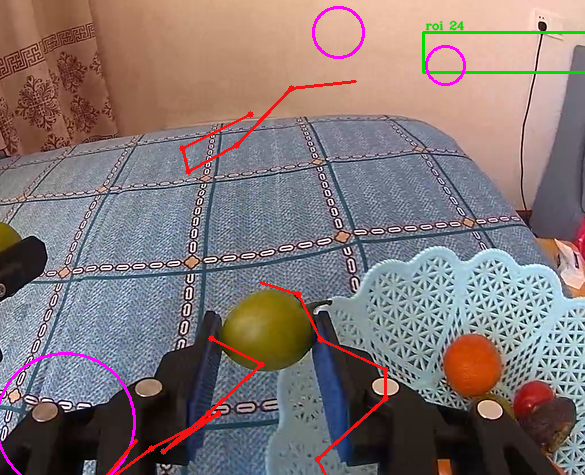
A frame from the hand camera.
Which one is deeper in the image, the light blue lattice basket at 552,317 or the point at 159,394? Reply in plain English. The light blue lattice basket at 552,317 is farther.
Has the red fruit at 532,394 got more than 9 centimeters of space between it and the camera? yes
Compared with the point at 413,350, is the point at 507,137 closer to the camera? no
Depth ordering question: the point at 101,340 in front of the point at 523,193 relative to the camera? yes
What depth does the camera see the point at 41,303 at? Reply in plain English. 24.7 centimeters, roughly.
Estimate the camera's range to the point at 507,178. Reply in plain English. Looks like 127.8 centimeters.
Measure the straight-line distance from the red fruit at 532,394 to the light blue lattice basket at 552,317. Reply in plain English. 5.5 centimeters
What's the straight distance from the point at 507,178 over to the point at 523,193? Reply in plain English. Estimated: 14.4 centimeters.
